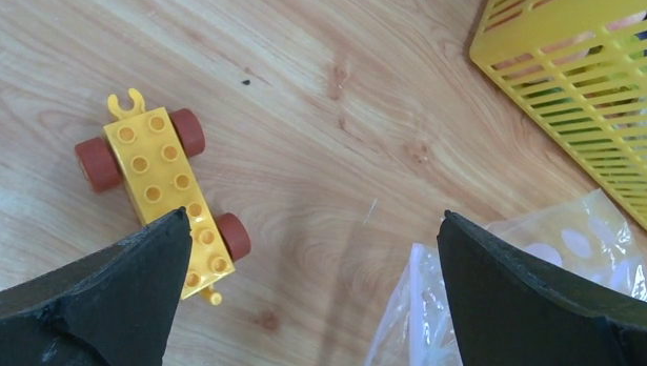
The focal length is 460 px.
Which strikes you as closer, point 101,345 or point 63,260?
point 101,345

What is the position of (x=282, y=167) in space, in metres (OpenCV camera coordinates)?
(-0.027, -0.010, 0.296)

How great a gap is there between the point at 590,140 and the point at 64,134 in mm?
412

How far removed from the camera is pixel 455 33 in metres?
0.388

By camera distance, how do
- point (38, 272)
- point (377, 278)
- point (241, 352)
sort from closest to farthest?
point (38, 272), point (241, 352), point (377, 278)

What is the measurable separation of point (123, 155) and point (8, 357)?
0.174 metres

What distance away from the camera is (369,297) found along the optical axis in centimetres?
32.5

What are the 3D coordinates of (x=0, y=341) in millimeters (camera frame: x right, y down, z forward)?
(-43, 21, 60)

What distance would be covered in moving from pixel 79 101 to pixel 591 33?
0.322 metres

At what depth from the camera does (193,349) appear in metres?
0.261

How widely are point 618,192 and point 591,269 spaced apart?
171 mm

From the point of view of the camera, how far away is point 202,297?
247mm

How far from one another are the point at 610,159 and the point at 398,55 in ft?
0.749

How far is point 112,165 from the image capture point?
8.71 inches

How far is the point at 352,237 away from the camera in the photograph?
0.320m

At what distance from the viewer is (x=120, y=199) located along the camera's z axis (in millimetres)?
246

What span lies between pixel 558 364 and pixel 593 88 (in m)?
0.326

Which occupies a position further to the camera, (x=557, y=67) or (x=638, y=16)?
(x=557, y=67)

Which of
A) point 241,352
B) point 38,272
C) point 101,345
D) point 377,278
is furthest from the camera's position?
point 377,278

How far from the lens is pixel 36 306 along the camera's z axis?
7.2cm

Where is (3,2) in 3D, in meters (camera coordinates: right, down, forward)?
(-0.162, -0.091, 0.223)

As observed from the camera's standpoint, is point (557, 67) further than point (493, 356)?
Yes

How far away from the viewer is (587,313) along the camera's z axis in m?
0.076
